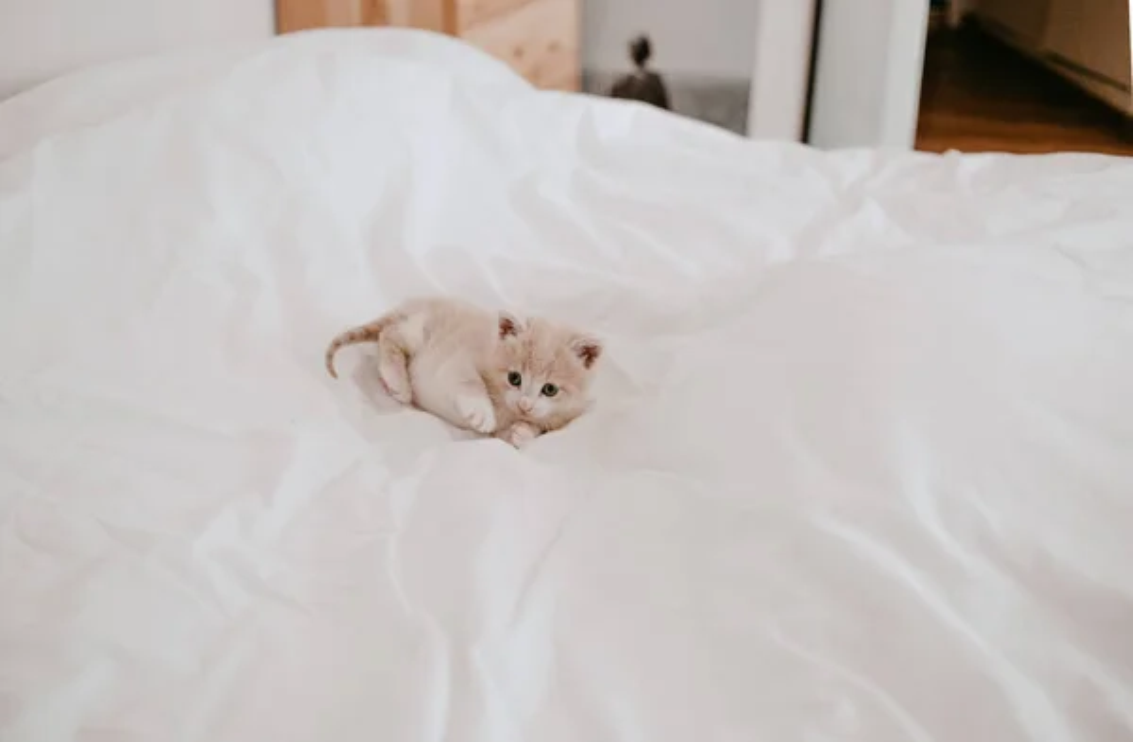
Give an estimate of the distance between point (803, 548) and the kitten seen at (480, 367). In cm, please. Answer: 34.6cm
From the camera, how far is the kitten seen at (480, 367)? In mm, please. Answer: 1223mm
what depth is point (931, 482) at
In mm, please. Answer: 987mm
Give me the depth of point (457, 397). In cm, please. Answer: 120.7cm
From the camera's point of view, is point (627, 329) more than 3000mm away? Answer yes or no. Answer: no
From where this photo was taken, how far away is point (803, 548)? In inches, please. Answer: 37.8in
